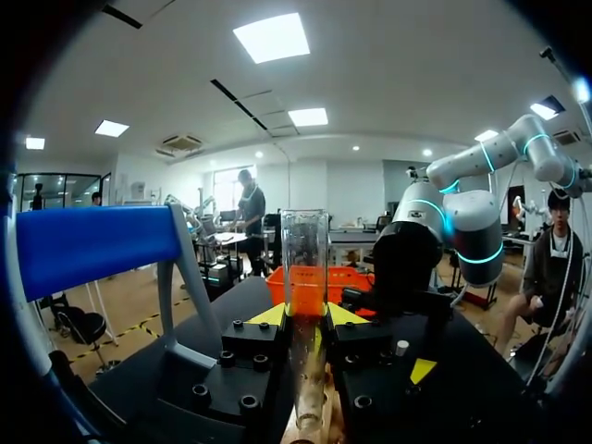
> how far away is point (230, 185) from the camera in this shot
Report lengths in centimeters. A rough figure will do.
554 centimeters.
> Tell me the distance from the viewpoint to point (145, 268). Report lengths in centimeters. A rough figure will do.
296 centimeters.
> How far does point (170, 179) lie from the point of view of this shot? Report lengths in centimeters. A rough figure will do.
420 centimeters.
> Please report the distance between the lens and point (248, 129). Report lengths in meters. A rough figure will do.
3.25 meters.
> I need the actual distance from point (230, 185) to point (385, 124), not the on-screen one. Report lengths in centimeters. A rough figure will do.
454 centimeters.
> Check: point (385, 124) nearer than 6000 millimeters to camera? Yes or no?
Yes.
